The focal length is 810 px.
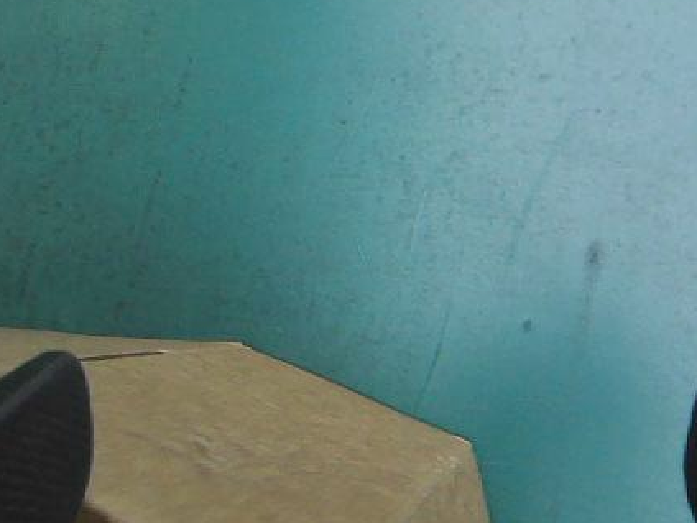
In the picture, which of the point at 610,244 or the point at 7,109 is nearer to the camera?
the point at 610,244

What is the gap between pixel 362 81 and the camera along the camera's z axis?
13.73 inches

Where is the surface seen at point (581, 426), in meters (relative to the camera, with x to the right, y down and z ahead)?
(0.089, 0.063, 0.313)

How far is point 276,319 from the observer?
34.9cm

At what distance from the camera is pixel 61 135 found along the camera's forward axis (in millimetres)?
383

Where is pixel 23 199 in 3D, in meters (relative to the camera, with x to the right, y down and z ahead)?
(-0.150, -0.029, 0.385)

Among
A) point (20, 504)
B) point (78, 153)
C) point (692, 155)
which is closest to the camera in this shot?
point (20, 504)

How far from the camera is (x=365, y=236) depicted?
34.2 cm

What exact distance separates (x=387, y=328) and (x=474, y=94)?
4.10 inches

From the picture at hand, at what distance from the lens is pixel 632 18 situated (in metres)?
0.323

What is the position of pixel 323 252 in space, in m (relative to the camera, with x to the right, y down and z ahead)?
(-0.011, -0.004, 0.346)

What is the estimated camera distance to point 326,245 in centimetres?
34.6

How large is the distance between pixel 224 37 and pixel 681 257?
0.717 ft

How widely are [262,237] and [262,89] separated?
0.067 m

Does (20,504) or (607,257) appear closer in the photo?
(20,504)

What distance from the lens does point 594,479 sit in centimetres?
31.1

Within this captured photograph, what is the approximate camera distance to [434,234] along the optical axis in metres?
0.334

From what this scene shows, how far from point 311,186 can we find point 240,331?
6.9cm

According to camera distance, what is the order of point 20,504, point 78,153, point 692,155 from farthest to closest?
point 78,153 → point 692,155 → point 20,504

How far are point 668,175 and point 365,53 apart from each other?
0.136m

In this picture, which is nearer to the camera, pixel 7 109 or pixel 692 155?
pixel 692 155

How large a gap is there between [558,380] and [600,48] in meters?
0.135

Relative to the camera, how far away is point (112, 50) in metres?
0.381
